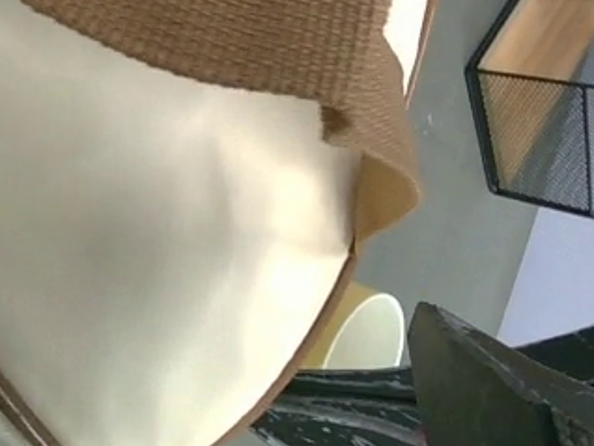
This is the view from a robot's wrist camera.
3D dist the bag at pixel column 135, row 153 to the spot at column 551, row 286 ... 88.5 centimetres
depth of the spot at column 6, row 396 ... 8.5 centimetres
extra depth of the spot at column 441, row 336 over the bag at pixel column 135, row 153 ... 4.1 centimetres
measured depth of the spot at column 154, row 137 ... 9.3 centimetres
